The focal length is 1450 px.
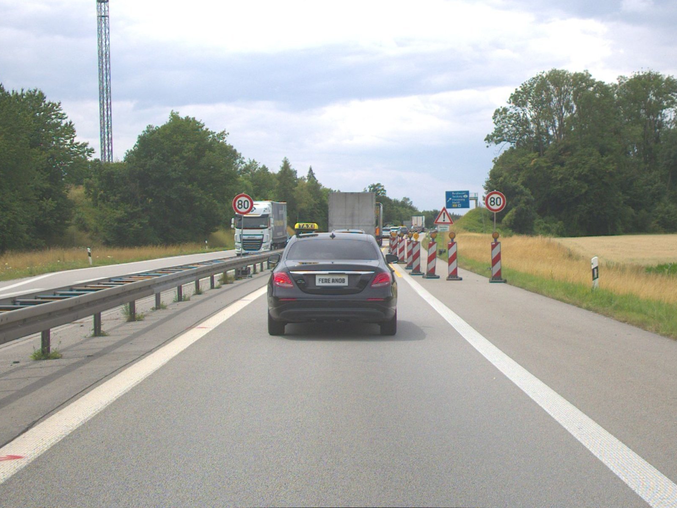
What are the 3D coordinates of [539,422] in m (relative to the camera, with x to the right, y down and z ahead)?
(1.58, 1.31, 11.36)

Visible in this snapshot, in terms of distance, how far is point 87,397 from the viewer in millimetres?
12809

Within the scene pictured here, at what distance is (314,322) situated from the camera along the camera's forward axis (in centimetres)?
1915

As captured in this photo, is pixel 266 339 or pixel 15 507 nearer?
pixel 15 507

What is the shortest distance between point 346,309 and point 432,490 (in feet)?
34.1

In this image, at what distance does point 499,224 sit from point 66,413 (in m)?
40.7

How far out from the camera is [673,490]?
835cm

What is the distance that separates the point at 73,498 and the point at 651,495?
128 inches

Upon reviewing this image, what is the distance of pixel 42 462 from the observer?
917 centimetres

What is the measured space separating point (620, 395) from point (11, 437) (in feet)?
18.2

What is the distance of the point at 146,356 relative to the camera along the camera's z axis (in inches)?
667

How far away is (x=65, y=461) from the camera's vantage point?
9.26 m

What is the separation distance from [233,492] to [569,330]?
13548 millimetres

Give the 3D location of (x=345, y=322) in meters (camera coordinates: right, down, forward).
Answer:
(0.09, 0.94, 19.95)

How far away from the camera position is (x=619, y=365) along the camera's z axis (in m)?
16.1

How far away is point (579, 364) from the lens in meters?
16.0

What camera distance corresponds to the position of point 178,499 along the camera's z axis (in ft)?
26.6

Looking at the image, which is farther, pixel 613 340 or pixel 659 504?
pixel 613 340

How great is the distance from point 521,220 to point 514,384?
1493 inches

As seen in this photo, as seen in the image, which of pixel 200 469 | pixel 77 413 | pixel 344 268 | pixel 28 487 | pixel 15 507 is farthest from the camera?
pixel 344 268

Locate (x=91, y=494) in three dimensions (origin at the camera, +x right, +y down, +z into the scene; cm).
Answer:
(-141, 136, 830)

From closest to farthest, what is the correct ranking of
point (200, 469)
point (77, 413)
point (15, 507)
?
point (15, 507) < point (200, 469) < point (77, 413)

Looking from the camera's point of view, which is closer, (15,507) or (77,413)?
(15,507)
